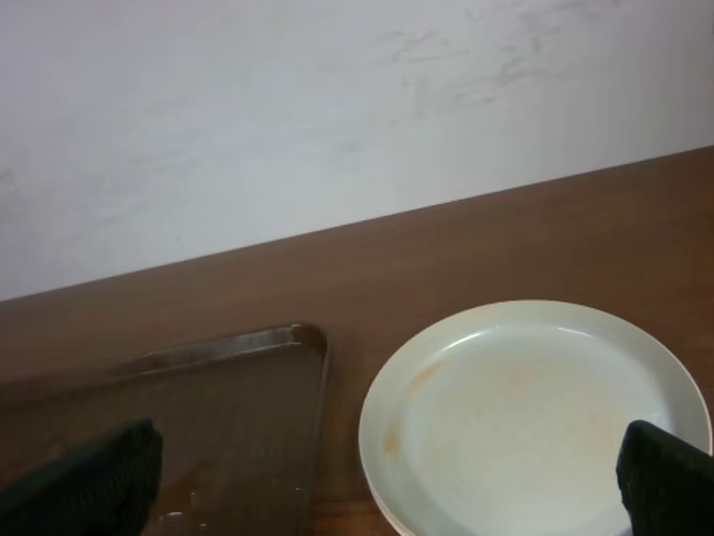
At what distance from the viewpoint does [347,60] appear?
542mm

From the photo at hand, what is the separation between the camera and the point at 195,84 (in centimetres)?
57.1

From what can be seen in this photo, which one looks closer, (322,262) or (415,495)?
(415,495)

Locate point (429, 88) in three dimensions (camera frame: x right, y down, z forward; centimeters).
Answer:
(8.4, -20.6, 54.9)

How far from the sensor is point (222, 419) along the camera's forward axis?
1.244 feet

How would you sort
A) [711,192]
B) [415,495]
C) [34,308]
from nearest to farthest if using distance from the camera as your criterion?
[415,495] < [711,192] < [34,308]

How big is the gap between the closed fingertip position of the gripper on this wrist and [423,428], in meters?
0.23

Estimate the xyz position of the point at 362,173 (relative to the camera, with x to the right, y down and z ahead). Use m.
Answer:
(0.008, -0.119, 0.607)

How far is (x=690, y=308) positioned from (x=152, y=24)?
0.59 m

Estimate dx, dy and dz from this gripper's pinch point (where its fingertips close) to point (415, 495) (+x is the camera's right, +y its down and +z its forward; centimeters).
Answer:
(2.8, 9.4, 17.6)

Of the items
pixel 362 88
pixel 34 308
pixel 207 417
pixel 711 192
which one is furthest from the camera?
pixel 34 308

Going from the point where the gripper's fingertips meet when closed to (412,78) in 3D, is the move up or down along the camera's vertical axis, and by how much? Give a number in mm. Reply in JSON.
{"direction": "up", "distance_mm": 251}

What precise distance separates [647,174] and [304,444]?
0.48m

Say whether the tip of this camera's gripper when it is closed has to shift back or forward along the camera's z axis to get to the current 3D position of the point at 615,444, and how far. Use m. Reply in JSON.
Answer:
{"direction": "forward", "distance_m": 0.165}

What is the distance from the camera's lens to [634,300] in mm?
360

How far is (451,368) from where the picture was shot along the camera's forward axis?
33.9 centimetres

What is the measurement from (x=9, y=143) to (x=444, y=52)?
1.796 ft

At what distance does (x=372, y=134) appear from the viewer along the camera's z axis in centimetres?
58.2

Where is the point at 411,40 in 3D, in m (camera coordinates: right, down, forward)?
(0.060, -0.250, 0.525)

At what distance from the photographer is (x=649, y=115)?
54.0 cm

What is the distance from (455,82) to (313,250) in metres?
0.26

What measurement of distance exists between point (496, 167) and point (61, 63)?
0.52m

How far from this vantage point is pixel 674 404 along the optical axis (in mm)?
260

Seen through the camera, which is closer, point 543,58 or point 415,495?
point 415,495

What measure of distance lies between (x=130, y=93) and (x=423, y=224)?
0.38 m

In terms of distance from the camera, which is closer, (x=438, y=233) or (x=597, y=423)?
(x=597, y=423)

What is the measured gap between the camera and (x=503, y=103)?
0.55m
